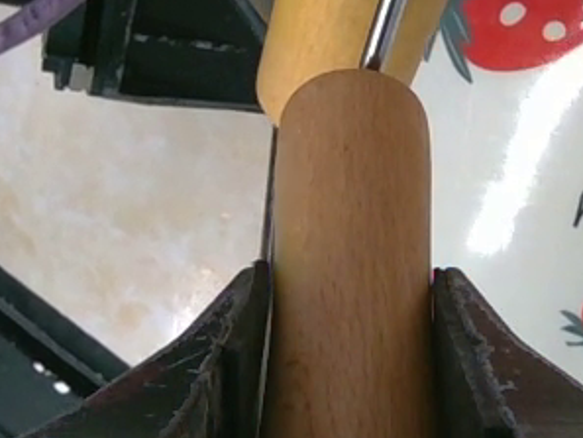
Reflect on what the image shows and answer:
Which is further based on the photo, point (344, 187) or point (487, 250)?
point (487, 250)

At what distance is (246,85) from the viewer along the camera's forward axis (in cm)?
32.7

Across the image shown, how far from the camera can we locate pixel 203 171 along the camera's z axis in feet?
1.30

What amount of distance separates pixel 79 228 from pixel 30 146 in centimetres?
5.0

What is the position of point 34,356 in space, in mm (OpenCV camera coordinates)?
(-145, 77, 507)

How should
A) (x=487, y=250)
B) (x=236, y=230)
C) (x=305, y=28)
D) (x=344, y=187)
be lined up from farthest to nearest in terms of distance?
(x=236, y=230)
(x=487, y=250)
(x=305, y=28)
(x=344, y=187)

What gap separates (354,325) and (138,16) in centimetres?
20.8

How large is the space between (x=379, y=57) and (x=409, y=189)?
39 millimetres

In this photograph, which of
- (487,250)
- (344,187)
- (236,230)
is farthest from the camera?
(236,230)

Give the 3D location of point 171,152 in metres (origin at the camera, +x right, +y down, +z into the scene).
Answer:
(-0.055, -0.032, 0.406)

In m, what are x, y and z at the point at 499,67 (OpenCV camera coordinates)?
(0.078, -0.056, 0.306)

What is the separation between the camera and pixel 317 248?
132 millimetres

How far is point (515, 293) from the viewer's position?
33.1 centimetres

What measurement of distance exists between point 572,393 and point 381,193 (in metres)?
0.06

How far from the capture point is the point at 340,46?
0.19 meters

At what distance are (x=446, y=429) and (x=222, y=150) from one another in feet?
0.94

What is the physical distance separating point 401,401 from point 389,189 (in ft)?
0.13

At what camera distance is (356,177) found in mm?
139

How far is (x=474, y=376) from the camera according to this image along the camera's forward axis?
95 millimetres

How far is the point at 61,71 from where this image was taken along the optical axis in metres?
0.28

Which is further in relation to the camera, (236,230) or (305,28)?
(236,230)

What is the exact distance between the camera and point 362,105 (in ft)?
0.49
